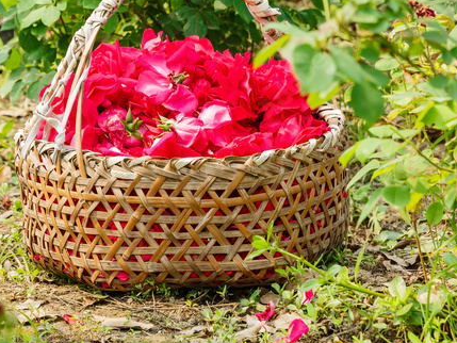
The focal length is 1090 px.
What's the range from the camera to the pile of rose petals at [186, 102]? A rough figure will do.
1.3 m
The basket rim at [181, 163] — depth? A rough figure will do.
1.2 m
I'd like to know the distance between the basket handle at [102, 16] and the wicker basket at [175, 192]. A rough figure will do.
0.2 m
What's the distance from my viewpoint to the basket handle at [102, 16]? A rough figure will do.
1.2 m
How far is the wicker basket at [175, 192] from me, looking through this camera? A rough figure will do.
1.2 m
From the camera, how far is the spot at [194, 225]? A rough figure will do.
1.2 m
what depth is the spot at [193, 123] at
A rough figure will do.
1.2 m
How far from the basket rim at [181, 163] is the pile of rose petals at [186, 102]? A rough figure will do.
0.1 m
